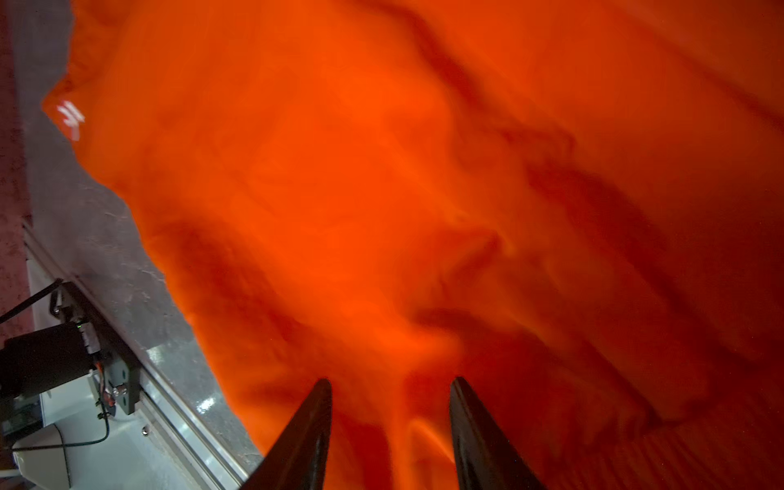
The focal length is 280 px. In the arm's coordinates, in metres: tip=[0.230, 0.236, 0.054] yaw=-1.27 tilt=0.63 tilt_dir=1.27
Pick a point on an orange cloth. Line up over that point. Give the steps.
Orange cloth: pixel (437, 189)
Where the gripper would land: (422, 351)
Offset right in the picture ~ 0.008 m
Offset up in the picture ~ 0.066 m
Picture right, in the arm's axes = (cos(yaw), sin(yaw)) = (cos(-1.27), sin(-1.27)) = (0.296, -0.955)
Picture up, in the arm's axes = (-sin(yaw), cos(yaw)) = (0.955, 0.296)
Move = offset right * picture right + offset up * picture up = 0.008 * (0.296, -0.955) + 0.066 * (0.955, 0.296) = (0.065, 0.012) m
New position = tip + move = (0.230, 0.236) + (0.065, 0.012) = (0.295, 0.248) m
Length of the move = sqrt(0.065**2 + 0.012**2) = 0.066 m
Lined up already (within 0.02 m)? 0.066 >= 0.02, so no
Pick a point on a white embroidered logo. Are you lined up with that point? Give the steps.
White embroidered logo: pixel (69, 111)
Where the gripper would land: (422, 351)
Offset right in the picture ~ -0.332 m
Offset up in the picture ~ 0.138 m
Picture right, in the arm's axes = (cos(yaw), sin(yaw)) = (cos(-1.27), sin(-1.27)) = (0.296, -0.955)
Picture up, in the arm's axes = (-sin(yaw), cos(yaw)) = (0.955, 0.296)
Move = offset right * picture right + offset up * picture up = -0.332 * (0.296, -0.955) + 0.138 * (0.955, 0.296) = (0.034, 0.358) m
New position = tip + move = (0.230, 0.236) + (0.034, 0.358) = (0.264, 0.594) m
Length of the move = sqrt(0.034**2 + 0.358**2) = 0.360 m
Lined up (within 0.02 m)? 0.360 >= 0.02, so no
